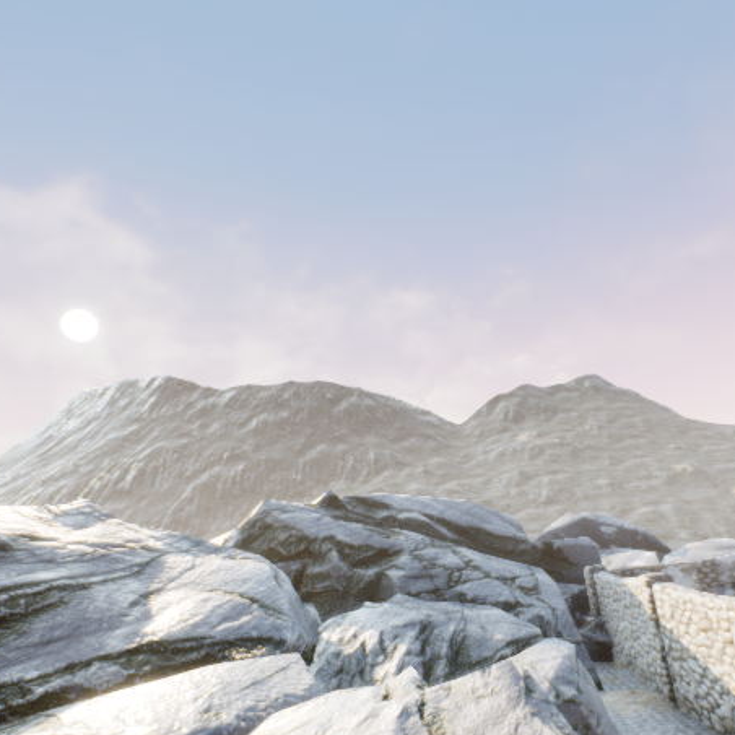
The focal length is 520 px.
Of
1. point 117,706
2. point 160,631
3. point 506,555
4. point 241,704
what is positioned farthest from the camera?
point 506,555

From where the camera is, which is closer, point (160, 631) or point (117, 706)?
point (117, 706)

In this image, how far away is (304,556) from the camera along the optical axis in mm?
17914

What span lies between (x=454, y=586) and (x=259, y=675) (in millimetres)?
10212

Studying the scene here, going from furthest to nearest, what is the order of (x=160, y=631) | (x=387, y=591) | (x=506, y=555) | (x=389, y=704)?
(x=506, y=555) → (x=387, y=591) → (x=160, y=631) → (x=389, y=704)

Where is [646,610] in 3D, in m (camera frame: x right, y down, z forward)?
(7.61, 6.70, 12.74)

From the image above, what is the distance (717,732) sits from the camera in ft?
31.6

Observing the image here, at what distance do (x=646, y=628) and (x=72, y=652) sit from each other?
45.1 ft

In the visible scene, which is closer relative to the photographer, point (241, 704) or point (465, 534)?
point (241, 704)

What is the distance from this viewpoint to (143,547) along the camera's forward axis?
41.7 ft

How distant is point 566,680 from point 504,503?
61.5 m

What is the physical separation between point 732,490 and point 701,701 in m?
66.0

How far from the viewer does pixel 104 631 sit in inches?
345

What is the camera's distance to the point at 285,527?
61.2 feet

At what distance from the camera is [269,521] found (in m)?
19.1

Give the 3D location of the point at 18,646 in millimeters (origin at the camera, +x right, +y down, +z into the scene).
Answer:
(-5378, 4438, 8249)

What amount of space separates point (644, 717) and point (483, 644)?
4.75 meters

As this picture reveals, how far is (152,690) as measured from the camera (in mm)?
6701

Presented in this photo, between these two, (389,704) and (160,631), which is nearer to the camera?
(389,704)

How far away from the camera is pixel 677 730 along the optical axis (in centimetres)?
1013

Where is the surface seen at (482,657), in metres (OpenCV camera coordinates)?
(2.49, 6.34, 10.34)

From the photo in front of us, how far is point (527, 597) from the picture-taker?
1559cm

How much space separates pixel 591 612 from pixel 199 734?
1755 centimetres
